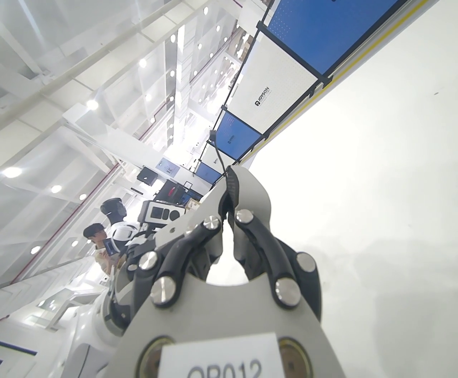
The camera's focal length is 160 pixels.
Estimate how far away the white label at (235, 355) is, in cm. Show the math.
True span: about 3.4 cm
Endpoints: (160, 355), (279, 355)
Apparent span = 279 - 160 = 119 px
Depth = focal length * true span / apparent span = 160 * 3.4 / 119 = 4.6 cm
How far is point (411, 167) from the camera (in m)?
0.159
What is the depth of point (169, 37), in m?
3.954
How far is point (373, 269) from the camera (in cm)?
14.3
